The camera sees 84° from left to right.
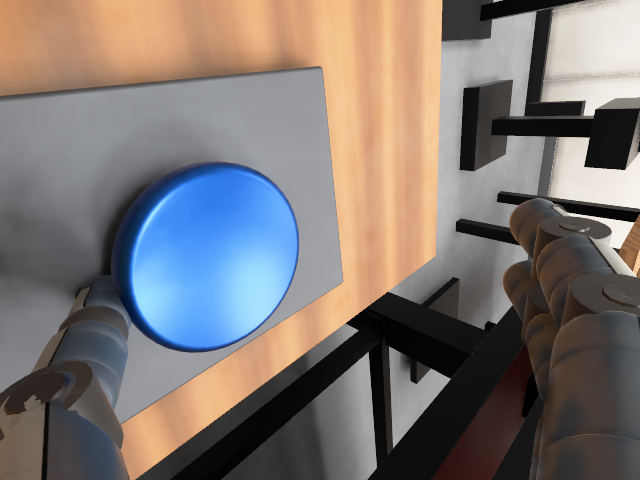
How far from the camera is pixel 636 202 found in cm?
254.0

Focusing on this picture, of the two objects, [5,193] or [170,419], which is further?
[170,419]

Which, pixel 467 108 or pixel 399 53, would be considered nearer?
pixel 399 53

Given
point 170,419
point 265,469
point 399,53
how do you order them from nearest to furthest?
point 170,419
point 399,53
point 265,469

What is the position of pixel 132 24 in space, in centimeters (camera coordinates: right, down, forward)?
(-6.9, -7.9, 13.1)

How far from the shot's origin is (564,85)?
84.74 inches

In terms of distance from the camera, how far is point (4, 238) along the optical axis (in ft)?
0.363

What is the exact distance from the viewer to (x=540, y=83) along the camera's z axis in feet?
7.251

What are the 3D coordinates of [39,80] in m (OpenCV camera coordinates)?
(-0.092, -0.052, 0.117)

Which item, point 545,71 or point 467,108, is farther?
point 545,71

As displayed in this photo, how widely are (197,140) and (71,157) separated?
0.146 ft

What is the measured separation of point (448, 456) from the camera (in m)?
0.553

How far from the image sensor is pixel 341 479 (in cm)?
175.8

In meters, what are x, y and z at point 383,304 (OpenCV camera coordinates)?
(0.213, 0.216, 1.193)

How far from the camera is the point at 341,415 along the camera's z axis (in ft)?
5.327

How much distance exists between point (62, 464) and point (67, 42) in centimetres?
12.7

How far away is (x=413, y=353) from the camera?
43.48 inches

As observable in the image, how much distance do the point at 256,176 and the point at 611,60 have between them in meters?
2.635

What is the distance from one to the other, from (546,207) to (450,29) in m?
1.636

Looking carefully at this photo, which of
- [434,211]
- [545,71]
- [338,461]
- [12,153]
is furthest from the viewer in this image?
[545,71]

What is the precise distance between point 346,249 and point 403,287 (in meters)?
1.570

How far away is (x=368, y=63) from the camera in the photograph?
0.725 feet

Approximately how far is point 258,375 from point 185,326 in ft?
0.339
